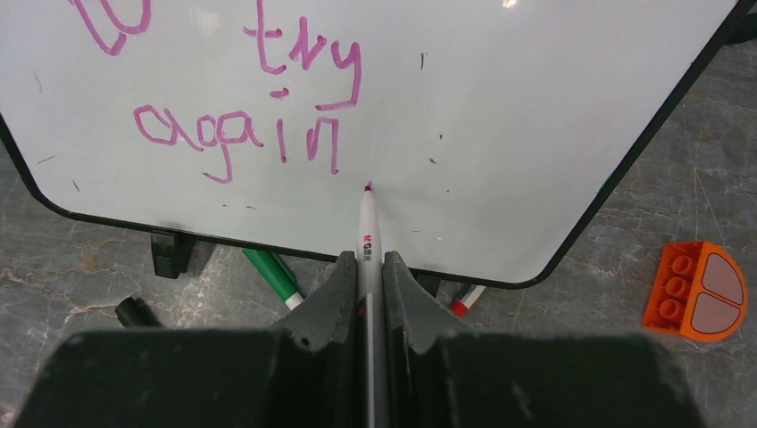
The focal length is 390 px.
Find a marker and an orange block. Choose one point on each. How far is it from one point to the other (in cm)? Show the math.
Marker: at (369, 253), depth ≈ 14.5 cm
Orange block: at (697, 299), depth ≈ 23.9 cm
Offset in the image plane ≈ 20.7 cm
Depth offset = 23.9 - 14.5 = 9.4 cm
Distance = √(offset in the image plane² + depth offset²) = √(20.7² + 9.4²) = 22.7 cm
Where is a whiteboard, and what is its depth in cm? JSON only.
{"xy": [209, 116], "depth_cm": 17.3}
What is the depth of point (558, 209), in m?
0.19
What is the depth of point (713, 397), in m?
0.26
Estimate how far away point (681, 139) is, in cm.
29.3
